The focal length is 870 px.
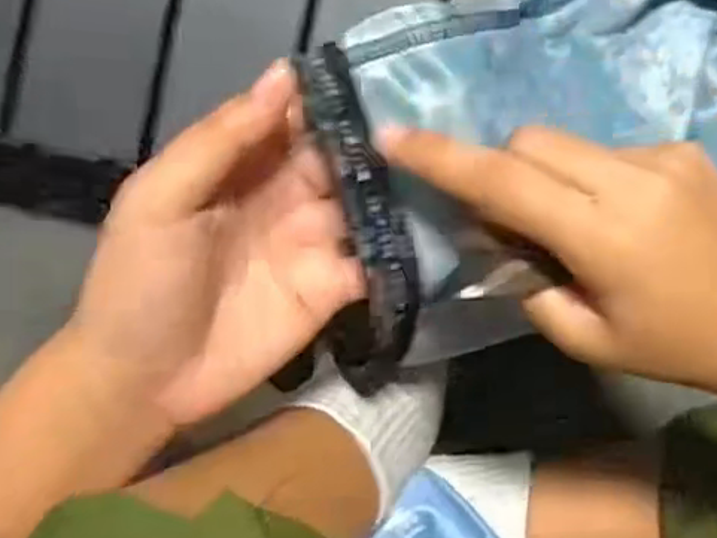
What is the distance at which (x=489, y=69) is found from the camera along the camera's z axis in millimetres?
301

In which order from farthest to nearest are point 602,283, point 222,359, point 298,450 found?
point 298,450
point 222,359
point 602,283

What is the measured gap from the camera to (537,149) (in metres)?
0.265

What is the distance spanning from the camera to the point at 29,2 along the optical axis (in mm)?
418

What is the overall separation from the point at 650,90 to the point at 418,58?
0.470ft

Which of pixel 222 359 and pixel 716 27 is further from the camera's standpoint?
pixel 716 27

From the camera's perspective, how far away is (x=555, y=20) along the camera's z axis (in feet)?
1.202

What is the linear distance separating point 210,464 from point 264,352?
62mm

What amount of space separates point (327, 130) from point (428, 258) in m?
0.055

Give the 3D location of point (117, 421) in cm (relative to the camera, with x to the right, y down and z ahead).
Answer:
(-7.1, 4.7, 29.2)

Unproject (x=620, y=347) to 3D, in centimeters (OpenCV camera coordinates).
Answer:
(8.3, 2.5, 26.6)

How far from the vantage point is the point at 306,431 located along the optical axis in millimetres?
367

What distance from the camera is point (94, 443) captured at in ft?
0.952

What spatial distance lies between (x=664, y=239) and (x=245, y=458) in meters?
0.187

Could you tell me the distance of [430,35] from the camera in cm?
29.6

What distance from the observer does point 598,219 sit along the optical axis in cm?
25.3

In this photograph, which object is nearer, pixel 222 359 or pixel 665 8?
pixel 222 359

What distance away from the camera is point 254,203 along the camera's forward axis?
30.3cm

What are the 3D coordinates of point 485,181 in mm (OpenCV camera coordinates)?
(39, -27, 263)

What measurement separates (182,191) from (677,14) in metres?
0.254

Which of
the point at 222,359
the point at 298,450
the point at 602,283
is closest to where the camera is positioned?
the point at 602,283

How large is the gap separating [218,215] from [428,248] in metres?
0.069
